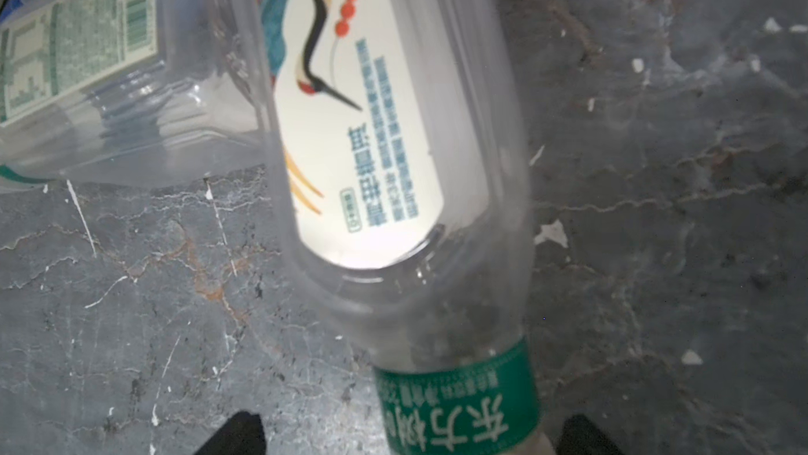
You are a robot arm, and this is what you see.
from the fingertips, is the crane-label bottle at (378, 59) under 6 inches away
yep
